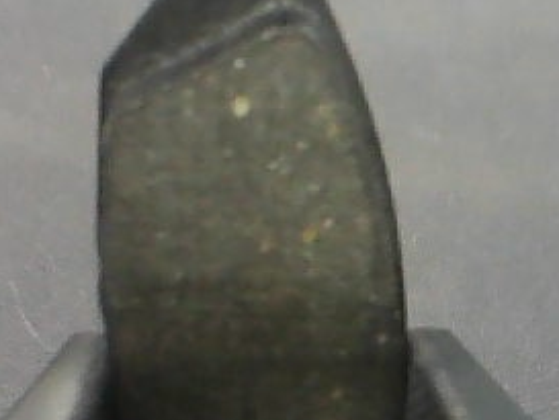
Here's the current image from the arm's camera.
(1) Find the distance between pixel (x=29, y=111) and the camera.
A) 42.4 centimetres
B) 29.9 centimetres
Solution: A
(2) So is pixel (x=338, y=253) further from the camera than 6 centimetres, would you say?
A) Yes
B) No
Solution: A
(3) Which one is less deep in the scene, pixel (x=519, y=166) or pixel (x=175, y=210)?
A) pixel (x=519, y=166)
B) pixel (x=175, y=210)
Solution: B
(4) I'd like the distance from the camera to pixel (x=424, y=195).
A) 78.8 centimetres
B) 43.3 centimetres
Solution: B
(5) Could you estimate how far pixel (x=228, y=412) is from the camera?
A) 6.7 centimetres
B) 2.3 centimetres
C) 11.6 centimetres
D) 3.9 centimetres
Solution: C
(6) Give an estimate of the distance between pixel (x=29, y=111) and pixel (x=185, y=7).
A) 147.8 centimetres
B) 32.6 centimetres
C) 314.6 centimetres
D) 69.4 centimetres
Solution: B
(7) If you measured straight from pixel (x=424, y=195) to pixel (x=519, y=166) with a ruler, what would you get?
A) 20.4 centimetres
B) 5.1 centimetres
C) 10.2 centimetres
Solution: B
(8) What's the depth to pixel (x=185, y=7)?
A) 7.1 centimetres
B) 28.1 centimetres
C) 17.8 centimetres
D) 11.3 centimetres
Solution: D
